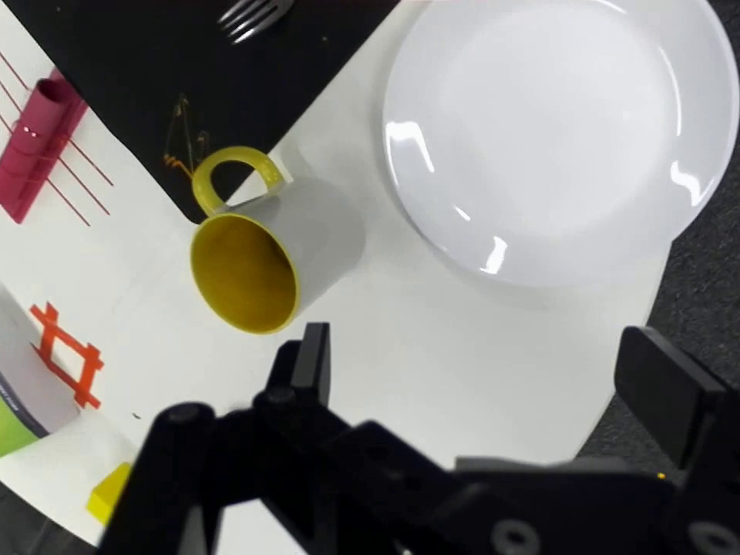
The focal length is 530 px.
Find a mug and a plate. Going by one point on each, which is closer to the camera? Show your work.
Mug: pixel (271, 263), depth ≈ 39.4 cm
Plate: pixel (563, 101), depth ≈ 30.6 cm
Depths: 30.6 < 39.4
Closer to the camera: plate
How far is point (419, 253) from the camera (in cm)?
38.4
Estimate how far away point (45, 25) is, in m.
0.437
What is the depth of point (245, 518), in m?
0.606
